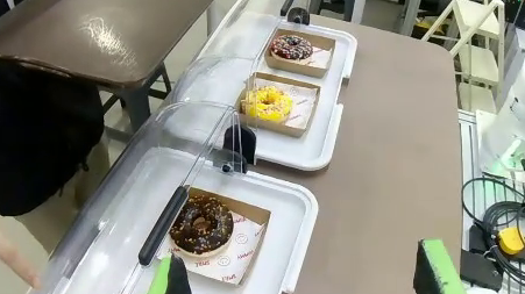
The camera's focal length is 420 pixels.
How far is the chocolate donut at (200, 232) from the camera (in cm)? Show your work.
Real size ~ 8.8 cm
Edges: (188, 253), (219, 201)
Size in the image = sqrt((219 - 188)**2 + (253 - 201)**2) = 61 px
Distance = focal length * real size / size in the image = 420 * 8.8 / 61 = 60.6 cm
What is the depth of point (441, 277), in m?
0.108
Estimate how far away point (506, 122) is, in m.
0.900
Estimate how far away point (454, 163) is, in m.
0.751
